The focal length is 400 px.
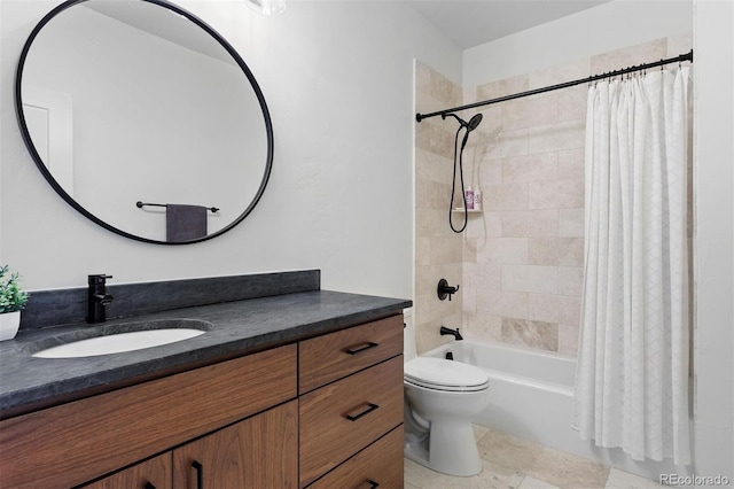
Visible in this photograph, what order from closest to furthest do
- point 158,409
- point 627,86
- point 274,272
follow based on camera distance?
point 158,409 < point 274,272 < point 627,86

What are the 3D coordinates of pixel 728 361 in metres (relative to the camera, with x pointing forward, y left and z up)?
(1.48, -1.34, -0.43)

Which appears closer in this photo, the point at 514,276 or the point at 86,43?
the point at 86,43

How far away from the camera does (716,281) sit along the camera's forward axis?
1497mm

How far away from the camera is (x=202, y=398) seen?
33.4 inches

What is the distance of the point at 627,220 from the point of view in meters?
2.00

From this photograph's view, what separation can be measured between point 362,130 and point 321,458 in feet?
5.19

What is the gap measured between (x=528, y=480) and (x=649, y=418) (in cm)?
65

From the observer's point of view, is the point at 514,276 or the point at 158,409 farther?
the point at 514,276

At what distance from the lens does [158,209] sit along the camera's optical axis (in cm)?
132

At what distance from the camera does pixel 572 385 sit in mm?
2486

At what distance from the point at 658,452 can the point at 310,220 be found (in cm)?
194

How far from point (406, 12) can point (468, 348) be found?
2.26 metres

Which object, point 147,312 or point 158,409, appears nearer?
point 158,409

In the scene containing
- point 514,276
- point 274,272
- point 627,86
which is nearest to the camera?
point 274,272

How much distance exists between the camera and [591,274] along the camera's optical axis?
212 centimetres

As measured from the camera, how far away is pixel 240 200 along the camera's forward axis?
1.54 metres

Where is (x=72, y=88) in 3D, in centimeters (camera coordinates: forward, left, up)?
(115, 85, 45)

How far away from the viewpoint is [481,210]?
2908 mm

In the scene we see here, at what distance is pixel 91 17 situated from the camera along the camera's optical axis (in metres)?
1.19

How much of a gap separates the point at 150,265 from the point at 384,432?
37.8 inches

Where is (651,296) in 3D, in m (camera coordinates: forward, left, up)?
(1.91, -1.37, -0.25)

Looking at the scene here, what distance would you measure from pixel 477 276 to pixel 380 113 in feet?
4.68
